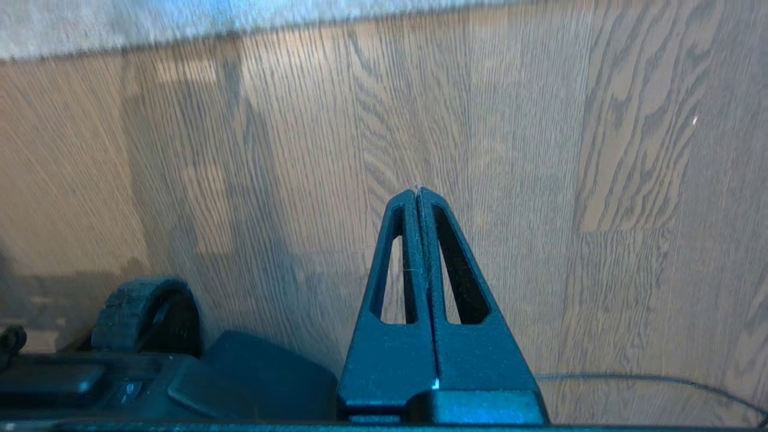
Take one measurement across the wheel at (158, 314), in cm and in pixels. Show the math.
Physical size ≈ 12.6 cm
Edges: (100, 312), (198, 317)
Size in the image = √((198 - 100)² + (317 - 312)²) = 98 px
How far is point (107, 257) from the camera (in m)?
0.534
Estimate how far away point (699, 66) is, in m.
0.403
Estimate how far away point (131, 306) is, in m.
0.447
